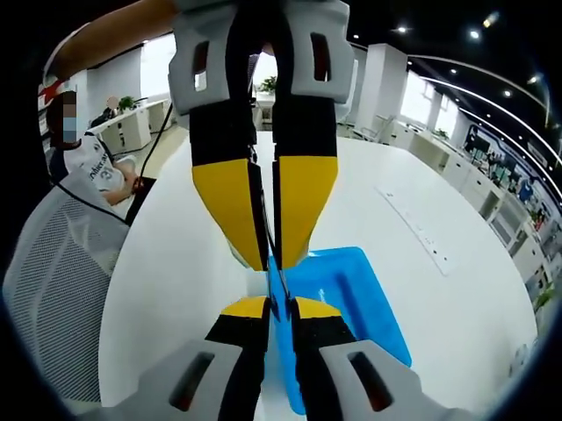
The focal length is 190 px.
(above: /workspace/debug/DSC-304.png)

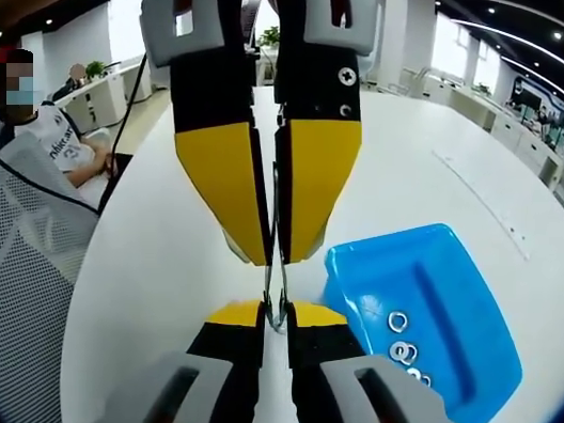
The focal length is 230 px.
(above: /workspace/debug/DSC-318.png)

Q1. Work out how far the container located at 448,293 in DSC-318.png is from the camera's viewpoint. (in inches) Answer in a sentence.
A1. The depth of the container located at 448,293 in DSC-318.png is 5.9in.

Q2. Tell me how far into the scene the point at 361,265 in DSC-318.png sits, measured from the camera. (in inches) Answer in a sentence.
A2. The depth of the point at 361,265 in DSC-318.png is 6.3in.

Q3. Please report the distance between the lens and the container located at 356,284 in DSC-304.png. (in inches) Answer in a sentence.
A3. The depth at the container located at 356,284 in DSC-304.png is 8.4in.

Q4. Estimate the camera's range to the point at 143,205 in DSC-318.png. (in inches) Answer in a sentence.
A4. The distance between the lens and the point at 143,205 in DSC-318.png is 9.5in.

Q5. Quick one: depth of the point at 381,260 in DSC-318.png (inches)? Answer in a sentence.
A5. From the lens, the point at 381,260 in DSC-318.png is about 6.5in away.

